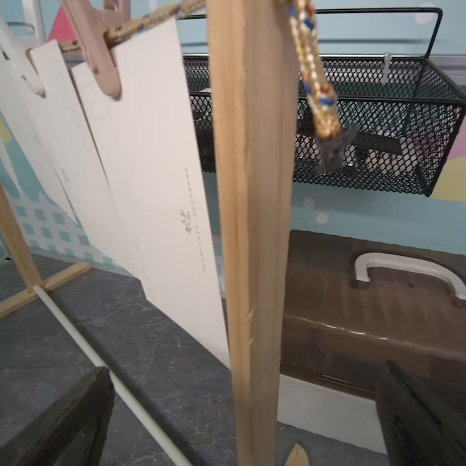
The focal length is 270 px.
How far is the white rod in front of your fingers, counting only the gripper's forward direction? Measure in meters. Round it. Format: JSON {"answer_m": 0.13}
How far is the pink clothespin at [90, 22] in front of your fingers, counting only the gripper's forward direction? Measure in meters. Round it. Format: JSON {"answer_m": 0.07}
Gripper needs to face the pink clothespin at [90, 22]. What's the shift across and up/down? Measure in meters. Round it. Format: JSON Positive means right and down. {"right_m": -0.06, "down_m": -0.11}
